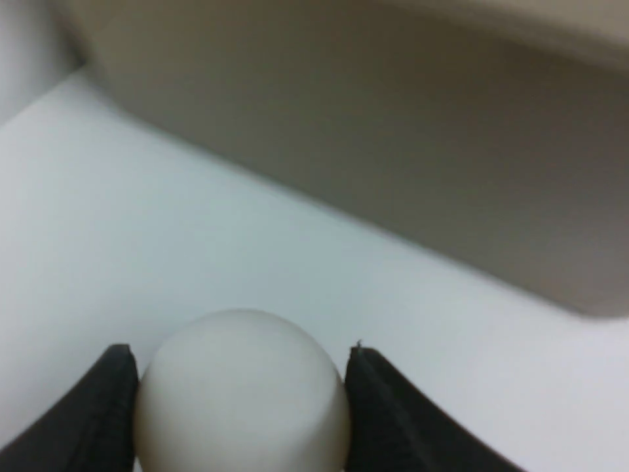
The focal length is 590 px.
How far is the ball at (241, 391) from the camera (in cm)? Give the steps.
True size ≈ 3.6 cm
Opposite edges: (138, 391), (344, 391)
Size in pixels = 344 - 138 = 206 px
Distance = focal length × true size / size in pixels = 590 × 3.6 / 206 = 10.3 cm
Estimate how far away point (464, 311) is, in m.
0.15
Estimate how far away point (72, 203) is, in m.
0.18
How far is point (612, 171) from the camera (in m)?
0.11
